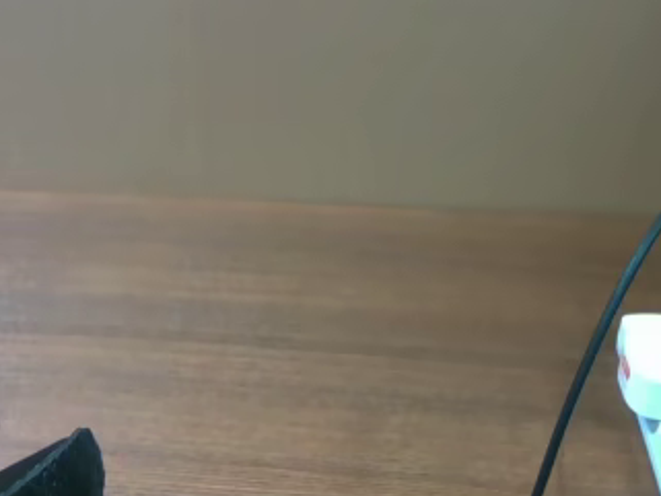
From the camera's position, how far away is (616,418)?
0.36 meters

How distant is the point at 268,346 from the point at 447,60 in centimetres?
29.4

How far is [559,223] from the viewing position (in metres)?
0.59

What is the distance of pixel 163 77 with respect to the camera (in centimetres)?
62.1

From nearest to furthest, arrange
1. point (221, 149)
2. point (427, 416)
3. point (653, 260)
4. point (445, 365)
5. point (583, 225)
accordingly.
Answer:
point (427, 416) < point (445, 365) < point (653, 260) < point (583, 225) < point (221, 149)

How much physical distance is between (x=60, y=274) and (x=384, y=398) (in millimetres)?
287

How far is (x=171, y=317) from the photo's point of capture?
0.48 m

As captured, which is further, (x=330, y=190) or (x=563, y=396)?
(x=330, y=190)

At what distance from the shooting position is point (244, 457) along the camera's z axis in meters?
0.35

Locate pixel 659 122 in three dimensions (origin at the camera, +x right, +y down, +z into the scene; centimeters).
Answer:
(29.4, -11.2, 55.9)

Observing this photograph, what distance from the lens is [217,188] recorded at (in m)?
0.67

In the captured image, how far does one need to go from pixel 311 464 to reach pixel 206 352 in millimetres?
121

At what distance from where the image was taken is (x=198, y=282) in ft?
1.71

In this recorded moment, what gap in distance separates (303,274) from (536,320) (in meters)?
0.18

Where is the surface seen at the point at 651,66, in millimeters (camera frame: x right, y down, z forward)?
(276, -156, 539)

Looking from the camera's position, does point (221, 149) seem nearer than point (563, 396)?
No

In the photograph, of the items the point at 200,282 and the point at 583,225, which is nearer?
the point at 200,282

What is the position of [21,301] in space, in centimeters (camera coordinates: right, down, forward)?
(-21.6, 3.8, 50.9)

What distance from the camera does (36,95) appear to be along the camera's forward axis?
0.65 m

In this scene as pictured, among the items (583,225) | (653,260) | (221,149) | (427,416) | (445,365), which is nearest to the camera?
(427,416)

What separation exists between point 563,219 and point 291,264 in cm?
25.3

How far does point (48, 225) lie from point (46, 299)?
13.4 cm

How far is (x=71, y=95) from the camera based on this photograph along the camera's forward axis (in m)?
0.65
